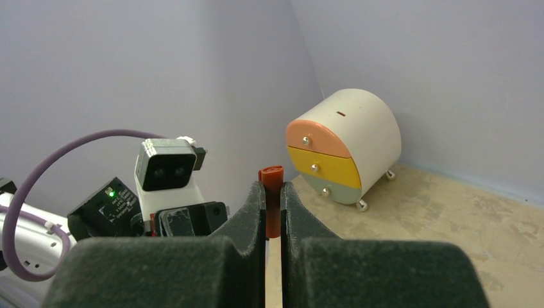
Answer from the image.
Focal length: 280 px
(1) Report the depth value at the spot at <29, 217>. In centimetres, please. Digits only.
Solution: 35.1
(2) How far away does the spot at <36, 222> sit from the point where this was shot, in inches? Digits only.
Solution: 13.8
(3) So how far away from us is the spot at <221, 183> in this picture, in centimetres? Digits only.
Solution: 85.5
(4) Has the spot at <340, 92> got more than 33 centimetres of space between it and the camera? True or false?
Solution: True.
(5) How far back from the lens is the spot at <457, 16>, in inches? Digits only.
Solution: 18.5
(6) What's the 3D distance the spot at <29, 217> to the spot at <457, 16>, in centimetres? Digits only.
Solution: 71.6
